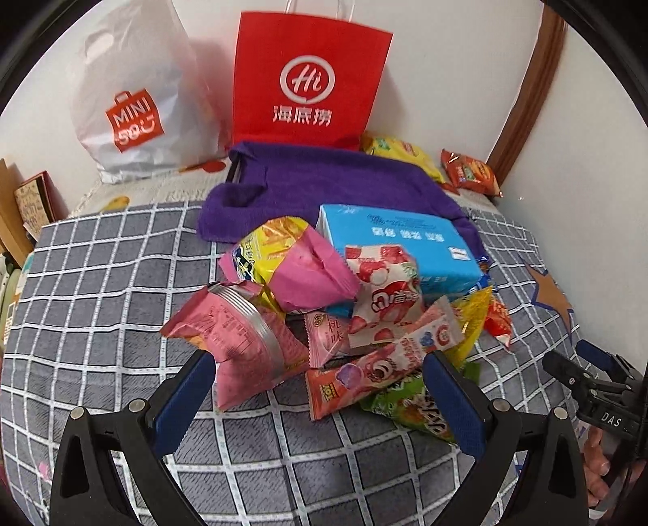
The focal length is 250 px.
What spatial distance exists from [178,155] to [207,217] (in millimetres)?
196

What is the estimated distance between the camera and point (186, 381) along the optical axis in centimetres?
7.8

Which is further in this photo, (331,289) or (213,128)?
(213,128)

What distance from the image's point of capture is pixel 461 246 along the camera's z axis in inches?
8.82

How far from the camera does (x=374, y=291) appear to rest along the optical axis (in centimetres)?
16.5

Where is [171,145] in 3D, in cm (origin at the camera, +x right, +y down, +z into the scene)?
(-22.9, -21.1, 29.4)

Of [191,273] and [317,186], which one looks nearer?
[191,273]

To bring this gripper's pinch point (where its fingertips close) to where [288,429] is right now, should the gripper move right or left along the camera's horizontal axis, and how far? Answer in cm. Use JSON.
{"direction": "left", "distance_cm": 2.1}

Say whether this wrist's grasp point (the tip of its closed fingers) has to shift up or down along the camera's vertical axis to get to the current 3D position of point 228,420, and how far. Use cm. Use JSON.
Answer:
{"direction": "down", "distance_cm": 5.9}

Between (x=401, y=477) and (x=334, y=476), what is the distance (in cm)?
5.1

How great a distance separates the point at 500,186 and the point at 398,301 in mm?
703

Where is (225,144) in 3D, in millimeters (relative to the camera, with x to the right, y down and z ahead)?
(-167, -245, 374)

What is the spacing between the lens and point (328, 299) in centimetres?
17.2

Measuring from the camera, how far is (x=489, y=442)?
4.6cm

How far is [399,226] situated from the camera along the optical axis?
0.717ft

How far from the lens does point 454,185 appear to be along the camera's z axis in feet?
1.622

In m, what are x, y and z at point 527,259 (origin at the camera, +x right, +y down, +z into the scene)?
(0.406, -0.042, 0.359)

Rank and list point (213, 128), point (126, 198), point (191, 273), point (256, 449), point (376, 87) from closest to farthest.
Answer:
point (256, 449) → point (191, 273) → point (126, 198) → point (376, 87) → point (213, 128)

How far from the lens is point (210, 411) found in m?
0.142

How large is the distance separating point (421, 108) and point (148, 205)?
0.570m

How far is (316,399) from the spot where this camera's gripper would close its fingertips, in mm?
54

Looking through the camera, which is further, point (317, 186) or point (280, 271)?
point (317, 186)

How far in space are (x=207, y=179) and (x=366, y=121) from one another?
0.278 m

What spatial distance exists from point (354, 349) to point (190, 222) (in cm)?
22.2

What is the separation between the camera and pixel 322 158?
15.17 inches

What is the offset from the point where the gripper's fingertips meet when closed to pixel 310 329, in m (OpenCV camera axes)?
(-0.007, 0.003, 0.061)

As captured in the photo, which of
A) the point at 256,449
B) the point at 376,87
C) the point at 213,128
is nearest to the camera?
the point at 256,449
